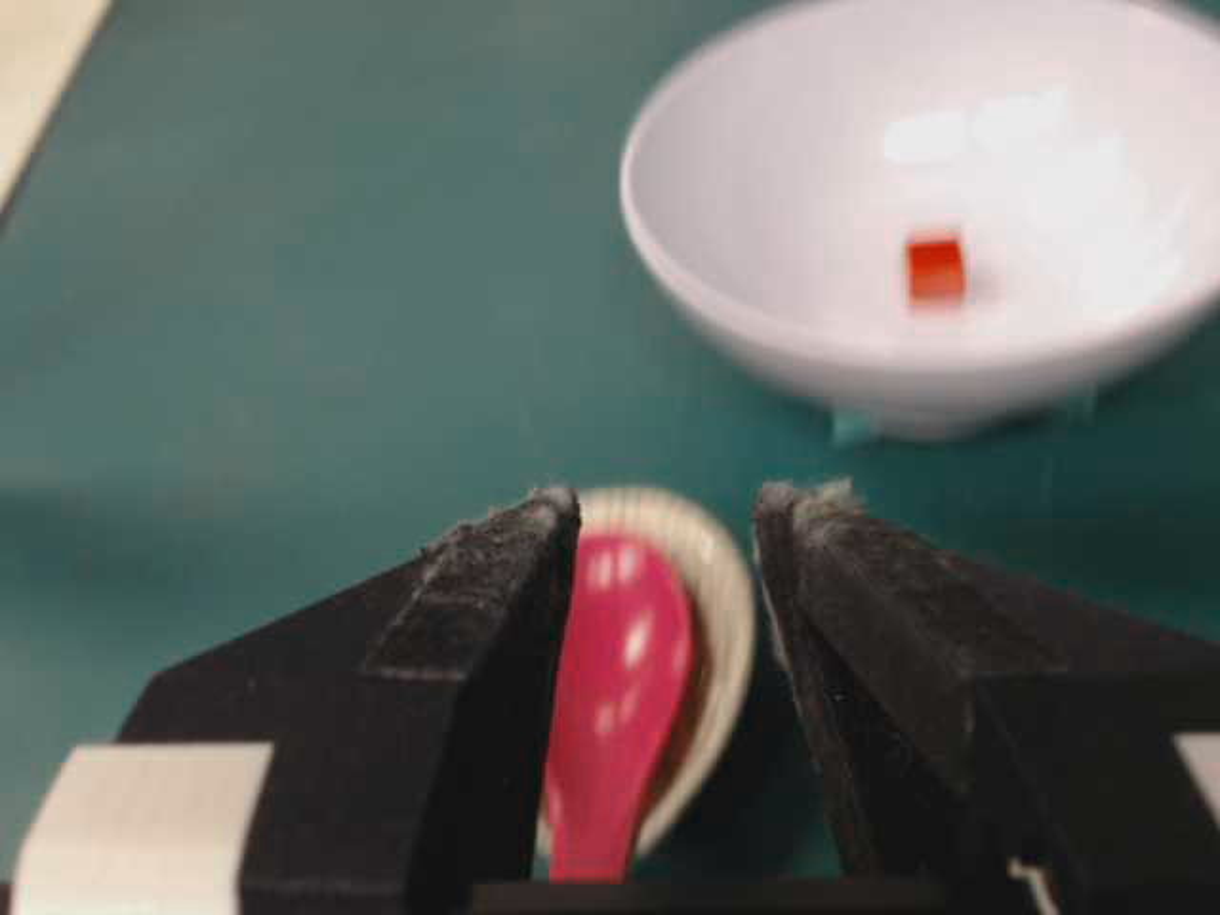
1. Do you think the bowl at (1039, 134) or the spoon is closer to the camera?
The spoon
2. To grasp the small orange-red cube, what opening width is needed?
13 mm
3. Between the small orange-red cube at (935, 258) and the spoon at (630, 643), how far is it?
139 mm
